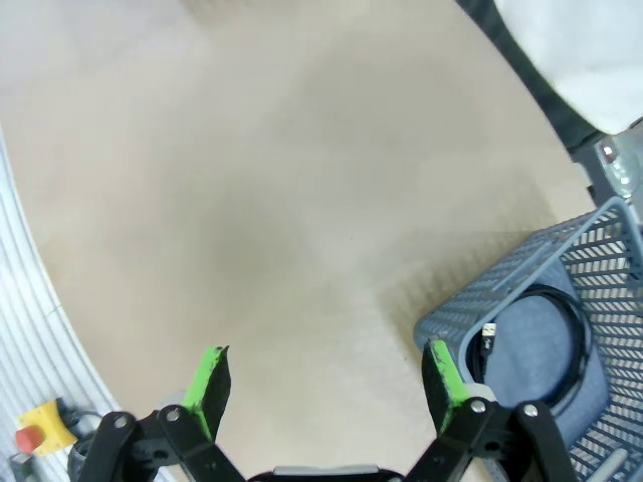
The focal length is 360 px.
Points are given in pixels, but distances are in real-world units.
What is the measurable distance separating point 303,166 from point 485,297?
8.11 inches

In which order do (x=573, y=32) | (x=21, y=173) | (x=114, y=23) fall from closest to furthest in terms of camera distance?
1. (x=573, y=32)
2. (x=21, y=173)
3. (x=114, y=23)

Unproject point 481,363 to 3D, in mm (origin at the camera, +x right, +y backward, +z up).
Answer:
(160, -328, -115)

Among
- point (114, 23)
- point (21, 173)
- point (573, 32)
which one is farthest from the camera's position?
point (114, 23)

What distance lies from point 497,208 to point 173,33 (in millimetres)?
420

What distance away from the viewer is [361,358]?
33.7 centimetres

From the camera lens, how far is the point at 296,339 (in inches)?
13.14

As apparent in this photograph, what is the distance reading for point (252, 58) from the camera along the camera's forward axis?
35.4 centimetres

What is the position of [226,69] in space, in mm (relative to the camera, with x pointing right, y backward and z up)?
(-103, -350, 192)

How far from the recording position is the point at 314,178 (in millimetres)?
348

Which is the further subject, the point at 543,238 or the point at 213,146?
the point at 213,146

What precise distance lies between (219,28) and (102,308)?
332 millimetres

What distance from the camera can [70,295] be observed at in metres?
0.316

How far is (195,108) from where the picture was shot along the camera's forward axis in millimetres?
344

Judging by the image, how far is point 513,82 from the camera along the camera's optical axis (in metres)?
0.382

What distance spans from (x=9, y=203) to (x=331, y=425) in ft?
1.453

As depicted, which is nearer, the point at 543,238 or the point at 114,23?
the point at 543,238

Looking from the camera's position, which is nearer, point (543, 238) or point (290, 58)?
point (543, 238)

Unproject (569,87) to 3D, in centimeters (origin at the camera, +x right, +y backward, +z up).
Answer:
(31.3, -35.4, 20.4)

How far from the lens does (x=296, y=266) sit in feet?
1.114

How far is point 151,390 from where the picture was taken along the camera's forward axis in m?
0.316

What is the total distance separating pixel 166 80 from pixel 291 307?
27.8 centimetres

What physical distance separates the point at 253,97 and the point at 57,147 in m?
0.235
